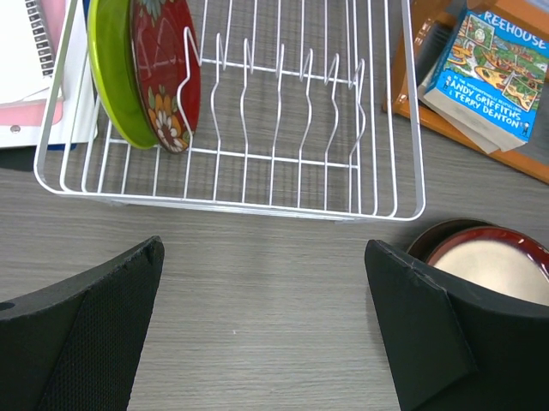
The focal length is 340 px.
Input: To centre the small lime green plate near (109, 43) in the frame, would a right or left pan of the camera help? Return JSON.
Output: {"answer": "left"}
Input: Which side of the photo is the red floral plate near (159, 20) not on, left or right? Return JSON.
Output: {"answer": "right"}
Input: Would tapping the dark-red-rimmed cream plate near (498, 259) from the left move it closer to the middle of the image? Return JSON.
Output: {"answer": "no"}
